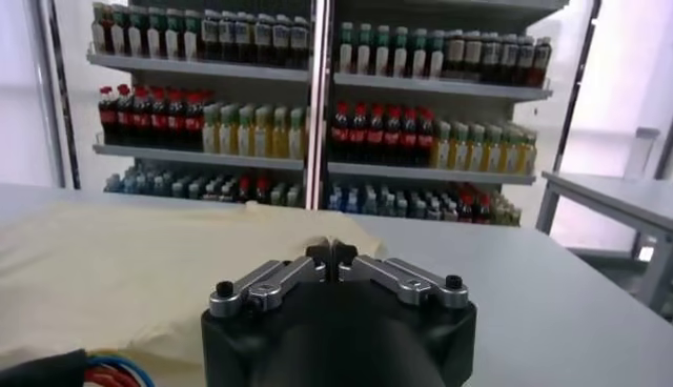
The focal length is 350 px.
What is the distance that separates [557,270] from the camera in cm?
51.4

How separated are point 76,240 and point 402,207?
1.208 metres

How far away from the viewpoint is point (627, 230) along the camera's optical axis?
2.197 metres

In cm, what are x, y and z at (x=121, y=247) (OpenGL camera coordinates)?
(-29.8, -6.8, -47.1)

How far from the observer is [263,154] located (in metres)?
1.479

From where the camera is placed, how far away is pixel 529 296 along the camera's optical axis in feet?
1.451

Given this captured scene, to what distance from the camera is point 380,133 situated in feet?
4.775

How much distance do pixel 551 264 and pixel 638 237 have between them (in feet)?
7.391

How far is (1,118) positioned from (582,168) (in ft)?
11.344

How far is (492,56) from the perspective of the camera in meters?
1.384

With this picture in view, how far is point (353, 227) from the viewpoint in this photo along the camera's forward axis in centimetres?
59.8

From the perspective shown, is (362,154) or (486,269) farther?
(362,154)

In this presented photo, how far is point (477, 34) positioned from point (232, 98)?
1137mm

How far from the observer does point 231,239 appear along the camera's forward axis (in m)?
0.526

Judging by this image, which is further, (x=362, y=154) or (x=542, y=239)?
(x=362, y=154)

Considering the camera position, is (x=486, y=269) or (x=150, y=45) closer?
(x=486, y=269)

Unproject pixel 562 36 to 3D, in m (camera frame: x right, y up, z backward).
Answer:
(1.158, 0.842, -1.806)

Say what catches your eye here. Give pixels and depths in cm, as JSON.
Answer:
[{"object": "yellow fabric", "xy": [116, 263], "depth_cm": 43.1}, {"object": "bench", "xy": [568, 304], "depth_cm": 42.7}]
